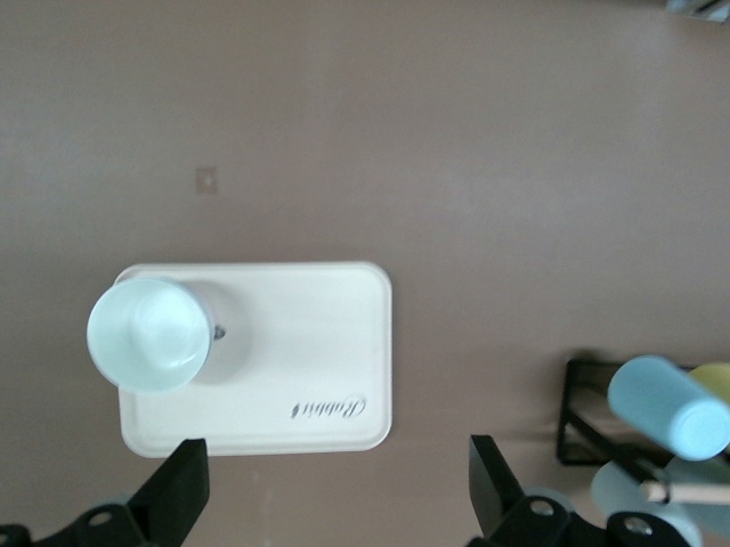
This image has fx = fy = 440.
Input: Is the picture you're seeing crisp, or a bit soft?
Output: It's a bit soft and hazy, with muted colours.
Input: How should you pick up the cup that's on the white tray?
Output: Gently, by its sides or rim.
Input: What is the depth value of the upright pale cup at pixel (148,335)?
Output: 0.482 m
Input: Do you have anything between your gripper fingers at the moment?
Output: No, my gripper fingers are open and nothing is between them.
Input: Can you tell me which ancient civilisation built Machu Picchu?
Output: Machu Picchu was built by the Inca, in the 15th century.
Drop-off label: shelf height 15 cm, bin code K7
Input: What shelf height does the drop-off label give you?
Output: The label gives a shelf height of 15 cm.
